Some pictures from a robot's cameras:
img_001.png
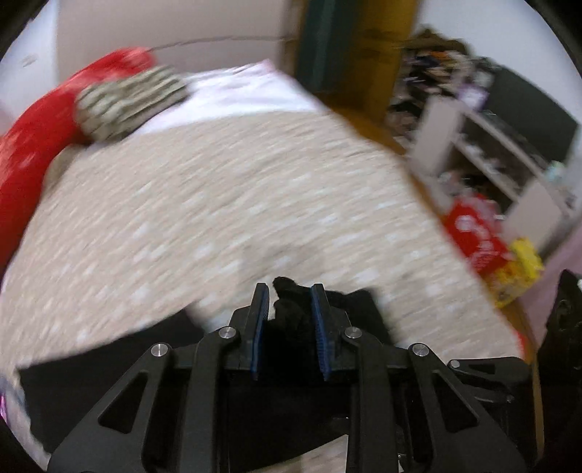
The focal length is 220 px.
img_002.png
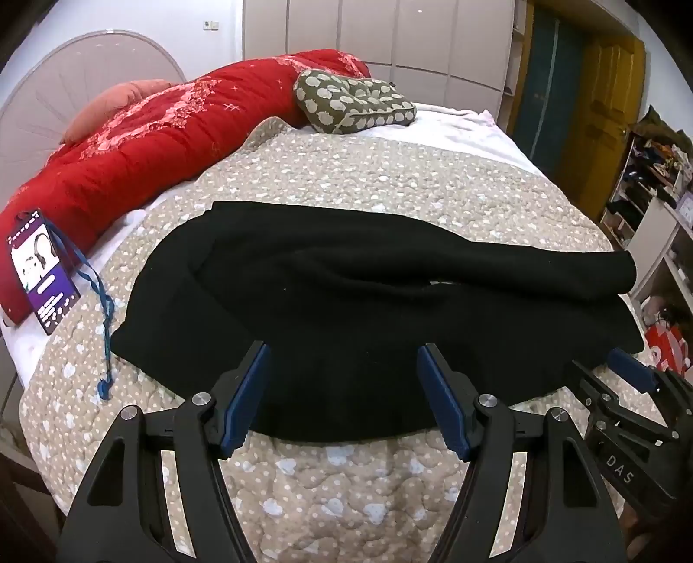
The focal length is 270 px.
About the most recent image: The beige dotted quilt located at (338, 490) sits 12.7 cm from the camera.
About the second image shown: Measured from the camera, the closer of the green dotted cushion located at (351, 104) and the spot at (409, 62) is the green dotted cushion located at (351, 104).
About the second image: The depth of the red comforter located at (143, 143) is 31.1 cm.
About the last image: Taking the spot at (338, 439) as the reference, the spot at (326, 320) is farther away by 4.9 cm.
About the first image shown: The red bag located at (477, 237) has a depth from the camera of 72.7 cm.
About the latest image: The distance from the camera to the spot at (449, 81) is 144.8 cm.
